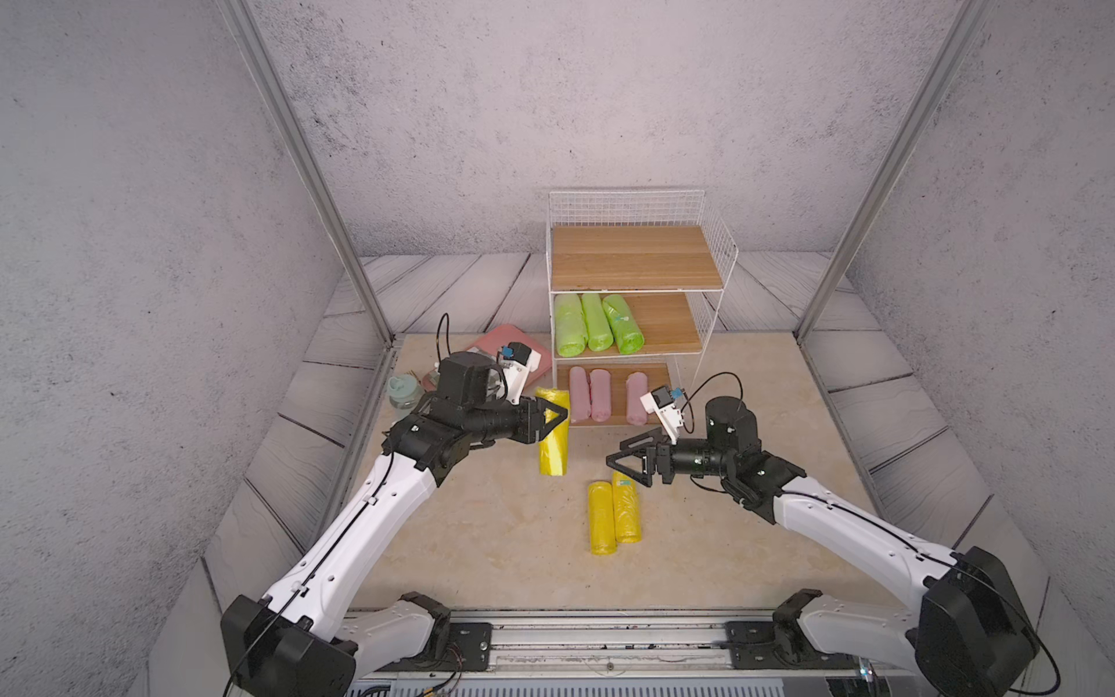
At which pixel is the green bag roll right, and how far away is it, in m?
(600, 337), 0.839 m
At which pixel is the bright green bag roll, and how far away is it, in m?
(629, 340), 0.838 m
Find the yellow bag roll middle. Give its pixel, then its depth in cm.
(601, 516), 85.6 cm
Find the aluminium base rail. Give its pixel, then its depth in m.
(662, 647), 0.758 m
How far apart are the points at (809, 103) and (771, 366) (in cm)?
61.8
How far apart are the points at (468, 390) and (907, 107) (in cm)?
97.2
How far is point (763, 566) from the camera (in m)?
0.839
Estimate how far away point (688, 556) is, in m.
0.853
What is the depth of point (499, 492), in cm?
93.7
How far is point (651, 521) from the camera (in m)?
0.892
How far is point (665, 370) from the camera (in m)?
1.146
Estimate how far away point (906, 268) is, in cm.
88.8
